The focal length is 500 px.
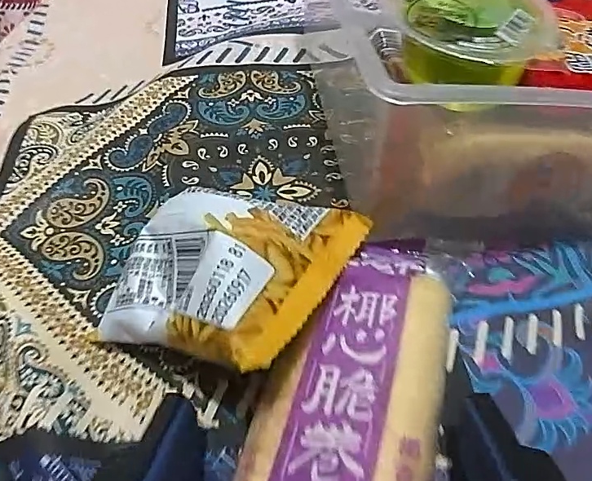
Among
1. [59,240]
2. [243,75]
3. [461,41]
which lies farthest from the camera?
[243,75]

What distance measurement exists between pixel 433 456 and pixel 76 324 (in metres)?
0.118

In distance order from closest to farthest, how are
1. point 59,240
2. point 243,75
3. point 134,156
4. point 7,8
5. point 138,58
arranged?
point 59,240, point 134,156, point 243,75, point 138,58, point 7,8

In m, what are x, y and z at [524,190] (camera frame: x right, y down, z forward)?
(0.074, -0.017, 0.150)

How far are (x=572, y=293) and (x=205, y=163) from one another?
15.0 centimetres

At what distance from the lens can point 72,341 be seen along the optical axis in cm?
14.9

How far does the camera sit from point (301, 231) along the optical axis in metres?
0.131

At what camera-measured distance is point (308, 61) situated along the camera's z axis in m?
0.250

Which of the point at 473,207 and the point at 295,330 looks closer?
the point at 295,330

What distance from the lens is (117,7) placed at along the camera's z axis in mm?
309

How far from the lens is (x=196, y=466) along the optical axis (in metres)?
0.110

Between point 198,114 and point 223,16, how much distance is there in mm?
114

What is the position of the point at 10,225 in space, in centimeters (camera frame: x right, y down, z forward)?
(-11.6, -0.8, 18.0)

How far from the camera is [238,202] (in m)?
0.133

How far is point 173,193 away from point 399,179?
9.3 centimetres

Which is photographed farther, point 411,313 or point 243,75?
point 243,75

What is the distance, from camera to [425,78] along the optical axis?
0.149m

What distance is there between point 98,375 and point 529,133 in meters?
0.147

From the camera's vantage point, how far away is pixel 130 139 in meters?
0.213

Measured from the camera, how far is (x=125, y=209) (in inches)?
7.47

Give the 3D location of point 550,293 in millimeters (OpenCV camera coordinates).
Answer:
(87, 17, 156)

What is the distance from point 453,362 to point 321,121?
0.123 metres

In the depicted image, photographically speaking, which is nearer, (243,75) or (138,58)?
(243,75)
